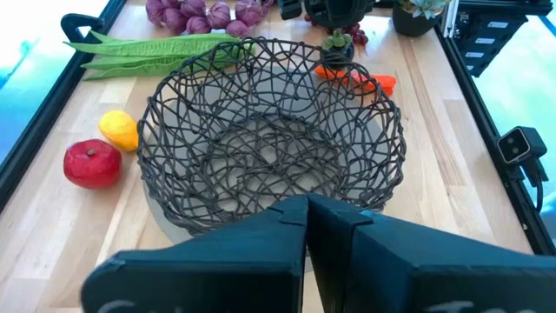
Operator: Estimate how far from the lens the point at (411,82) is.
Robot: Looks like 55 centimetres.
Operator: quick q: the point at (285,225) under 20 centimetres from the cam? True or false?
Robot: True.
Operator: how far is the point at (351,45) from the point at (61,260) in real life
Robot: Somewhere around 56 centimetres.
